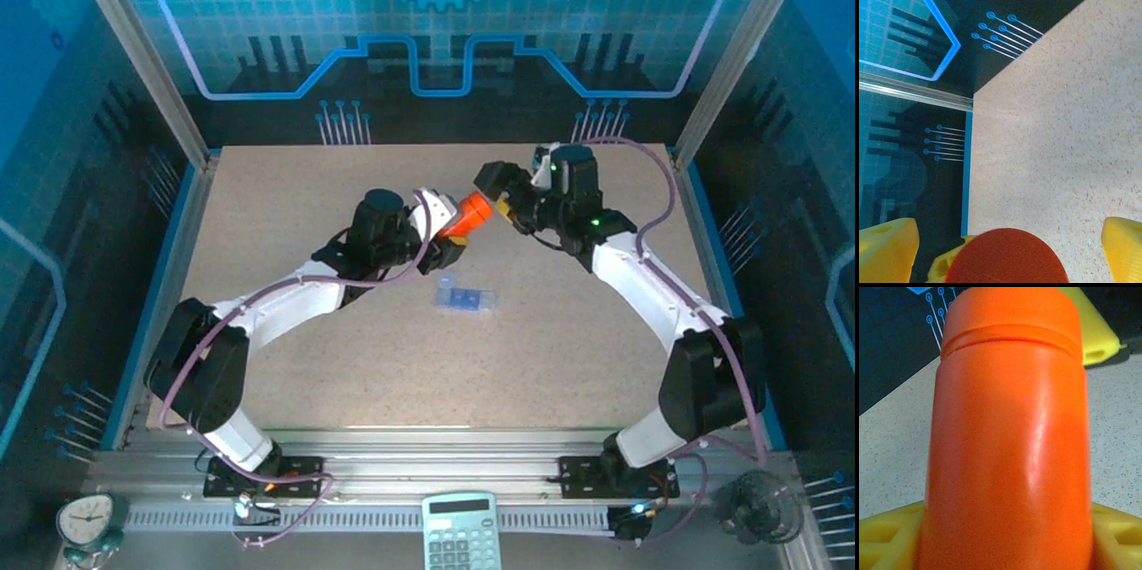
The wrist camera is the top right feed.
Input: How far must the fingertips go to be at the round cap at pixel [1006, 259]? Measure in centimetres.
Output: About 1.2 cm.
